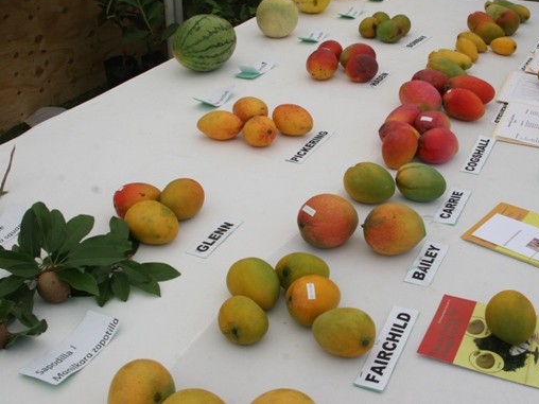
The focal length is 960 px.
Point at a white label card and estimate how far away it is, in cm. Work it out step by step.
Pixel: (74, 349)
Endpoints: (35, 378), (117, 318)
Span in pixels = √((117 − 35)² + (378 − 318)²) = 102 px
Actual span ≈ 14.4 cm
Distance = focal length × actual span / span in pixels = 960 × 14.4 / 102 = 135.5 cm
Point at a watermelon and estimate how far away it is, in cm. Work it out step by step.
Pixel: (204, 42)
Endpoints: (173, 53), (235, 31)
Span in pixels = √((235 − 173)² + (53 − 31)²) = 66 px
Actual span ≈ 14.6 cm
Distance = focal length × actual span / span in pixels = 960 × 14.6 / 66 = 212.4 cm
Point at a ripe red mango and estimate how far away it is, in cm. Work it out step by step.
Pixel: (473, 86)
Endpoints: (449, 78), (494, 93)
Span in pixels = √((494 − 449)² + (93 − 78)²) = 47 px
Actual span ≈ 9.9 cm
Distance = focal length × actual span / span in pixels = 960 × 9.9 / 47 = 202.2 cm
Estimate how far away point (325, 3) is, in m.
2.641
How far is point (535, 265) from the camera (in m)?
1.534
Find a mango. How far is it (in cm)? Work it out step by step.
Pixel: (393, 229)
Endpoints: (363, 231), (423, 226)
Span in pixels = √((423 − 363)² + (231 − 226)²) = 60 px
Actual span ≈ 9.6 cm
Distance = focal length × actual span / span in pixels = 960 × 9.6 / 60 = 153.6 cm
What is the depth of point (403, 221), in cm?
151.9
